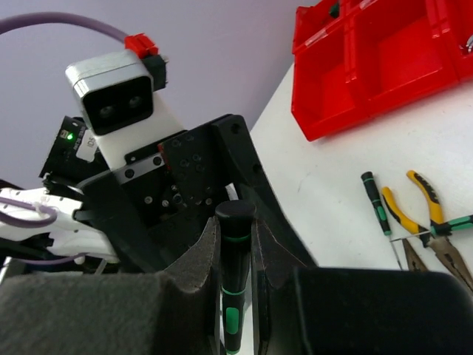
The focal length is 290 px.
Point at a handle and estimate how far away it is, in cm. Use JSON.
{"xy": [368, 179], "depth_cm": 43.0}
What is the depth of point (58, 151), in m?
0.220
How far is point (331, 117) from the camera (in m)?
0.489
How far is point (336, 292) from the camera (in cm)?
3.2
